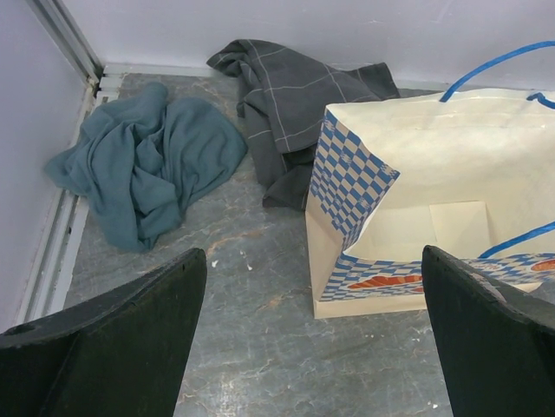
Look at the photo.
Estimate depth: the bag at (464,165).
Somewhere near 0.393 m.
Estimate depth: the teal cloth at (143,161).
Somewhere near 0.501 m.
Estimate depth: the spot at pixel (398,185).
Somewhere near 0.441 m.
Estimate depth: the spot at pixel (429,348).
Somewhere near 0.466 m.
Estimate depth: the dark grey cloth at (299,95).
Somewhere near 0.545 m.
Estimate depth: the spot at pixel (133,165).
Somewhere near 0.496 m.
